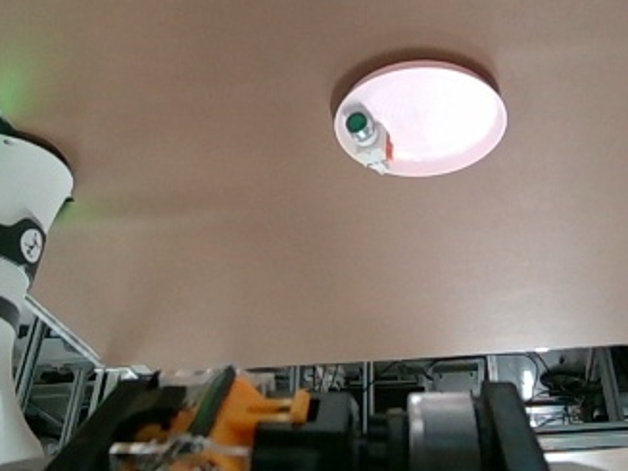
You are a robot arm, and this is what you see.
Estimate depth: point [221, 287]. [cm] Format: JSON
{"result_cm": 117.9}
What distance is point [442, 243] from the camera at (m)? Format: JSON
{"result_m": 1.042}
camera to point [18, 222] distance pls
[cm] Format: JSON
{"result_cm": 83.0}
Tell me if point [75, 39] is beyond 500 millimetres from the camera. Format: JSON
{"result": true}
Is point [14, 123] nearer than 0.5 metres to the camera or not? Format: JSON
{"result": false}
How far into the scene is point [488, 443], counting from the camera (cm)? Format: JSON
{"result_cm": 13.8}
